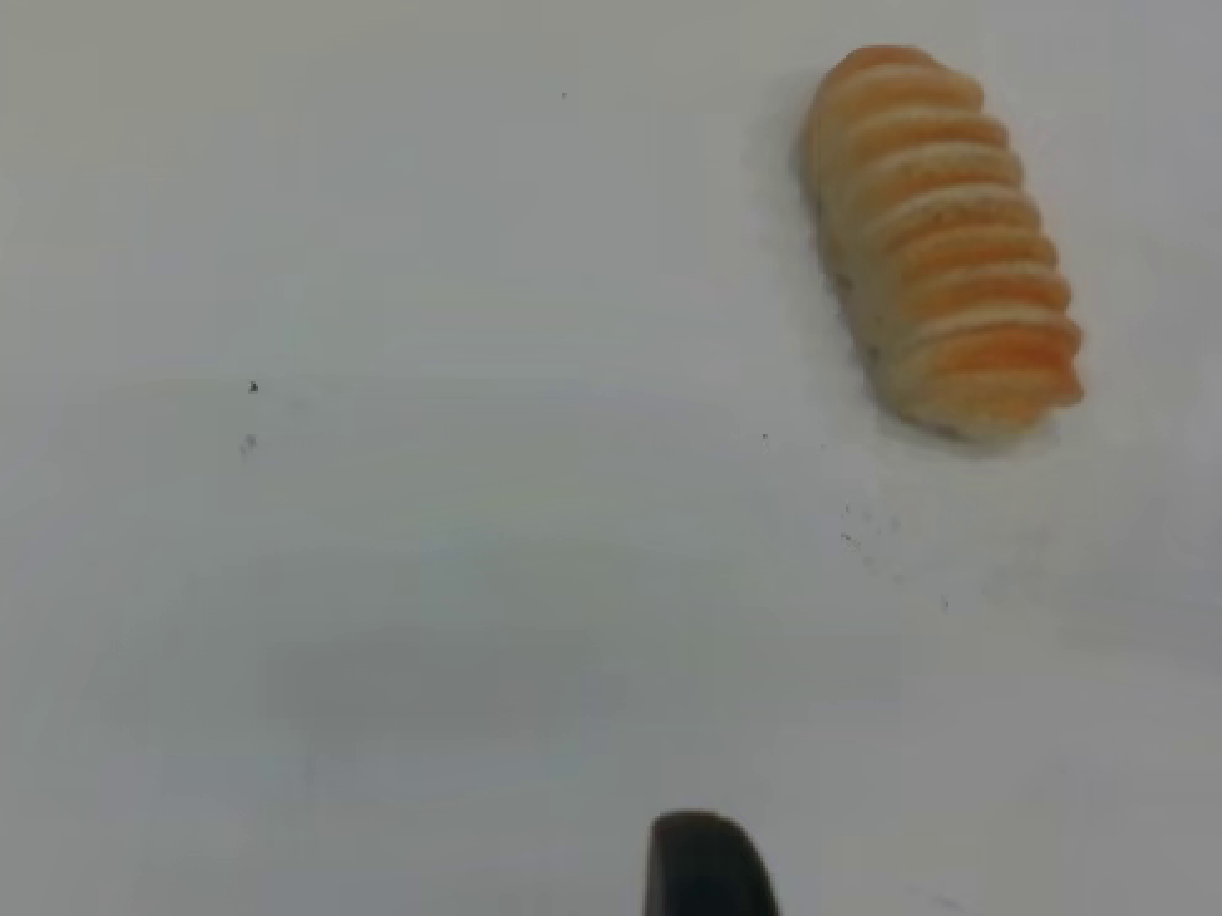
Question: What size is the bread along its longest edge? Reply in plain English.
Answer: The true length of the bread, not its pixel size, is 13.2 cm.

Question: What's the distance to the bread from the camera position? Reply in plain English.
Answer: Along the camera's viewing axis, the bread is 44.9 cm out.

